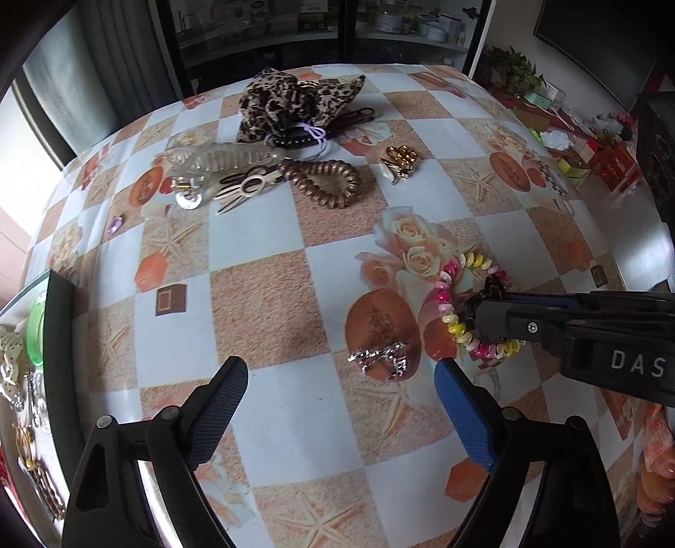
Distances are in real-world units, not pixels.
Operator: how far the spot at pixel (323, 343) from the spot at pixel (301, 181)
Robot: Around 4.0 in.
Operator: What's the camera depth reading for the spot at pixel (200, 330)?
Robot: Around 5.4 in.
Operator: What's the as-the-crow-flies distance from the spot at pixel (411, 201) to the spot at pixel (542, 326)?
Robot: Around 4.9 in.
Operator: The spot at pixel (361, 492) to the spot at pixel (423, 135), how far?
Robot: Around 11.1 in.
Operator: Estimate the camera's range to the spot at pixel (542, 326).
Robot: Around 3.4 in.
